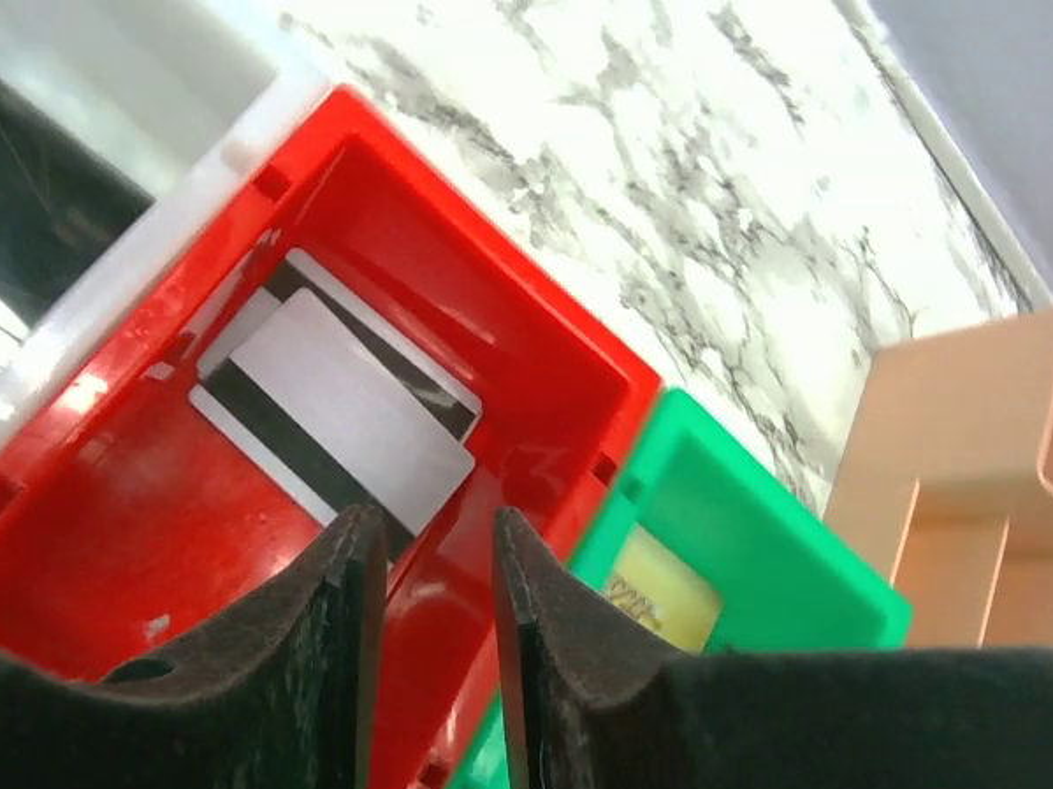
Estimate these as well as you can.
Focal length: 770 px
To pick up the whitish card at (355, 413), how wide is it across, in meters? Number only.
0.054
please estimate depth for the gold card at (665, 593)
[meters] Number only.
0.297
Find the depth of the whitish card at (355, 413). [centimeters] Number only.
25.8
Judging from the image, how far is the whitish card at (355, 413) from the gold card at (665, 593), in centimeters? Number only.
14.0
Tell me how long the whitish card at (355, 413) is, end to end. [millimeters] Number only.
86
